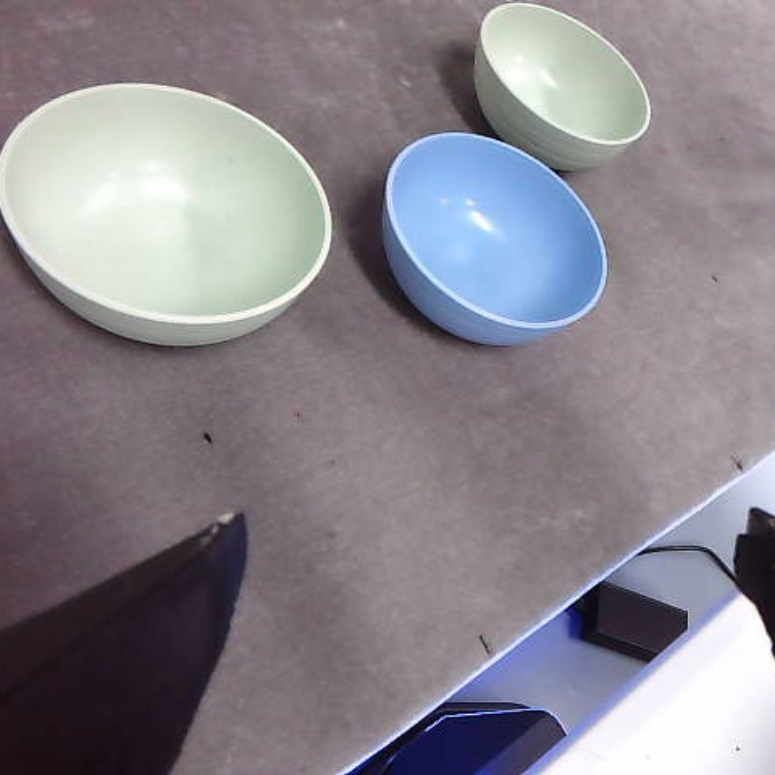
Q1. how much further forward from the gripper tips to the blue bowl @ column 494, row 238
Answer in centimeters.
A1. About 37.0 cm.

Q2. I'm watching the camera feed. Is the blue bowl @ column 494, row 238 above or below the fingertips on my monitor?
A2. Above.

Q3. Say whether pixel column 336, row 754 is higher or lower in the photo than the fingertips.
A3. Lower.

